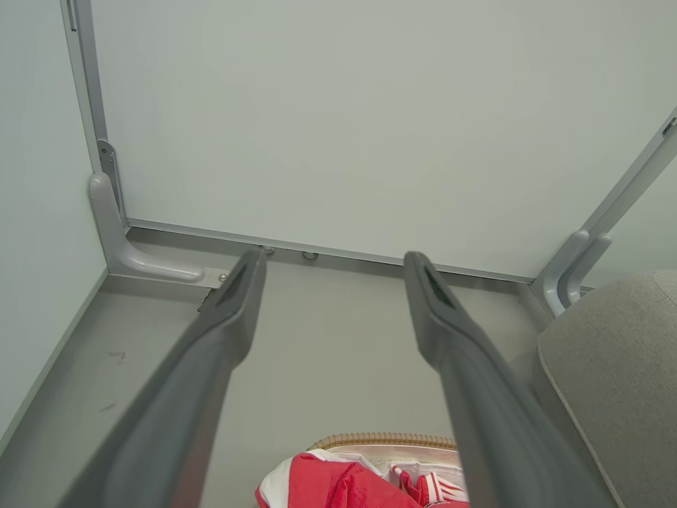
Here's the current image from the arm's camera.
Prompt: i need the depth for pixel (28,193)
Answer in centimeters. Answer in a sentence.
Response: Pixel (28,193) sits 33.8 centimeters from the camera.

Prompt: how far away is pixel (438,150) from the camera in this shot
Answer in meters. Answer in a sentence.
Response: From the lens, pixel (438,150) is about 0.613 meters away.

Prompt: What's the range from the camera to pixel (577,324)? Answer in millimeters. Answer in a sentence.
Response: Pixel (577,324) is at a depth of 558 millimeters.

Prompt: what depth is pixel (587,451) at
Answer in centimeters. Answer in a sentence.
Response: The camera is separated from pixel (587,451) by 50.1 centimeters.

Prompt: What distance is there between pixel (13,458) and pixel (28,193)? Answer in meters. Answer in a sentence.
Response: As the crow flies, pixel (13,458) to pixel (28,193) is 0.344 meters.

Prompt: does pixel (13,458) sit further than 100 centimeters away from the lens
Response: No

